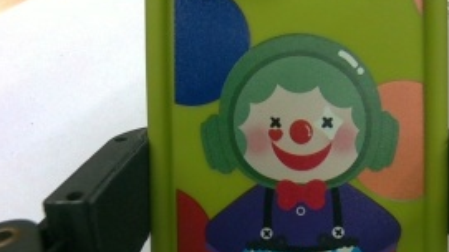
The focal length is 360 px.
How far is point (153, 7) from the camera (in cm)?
7.6
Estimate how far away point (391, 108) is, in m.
0.078
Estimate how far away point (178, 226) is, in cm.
8.1
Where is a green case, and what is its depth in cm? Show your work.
Position in the image: (297, 22)
Edges: (149, 122), (446, 122)
Span in the image = 446 - 149 = 297 px
Actual span ≈ 6.5 cm
Distance = focal length · actual span / span in the image = 360 · 6.5 / 297 = 7.9 cm
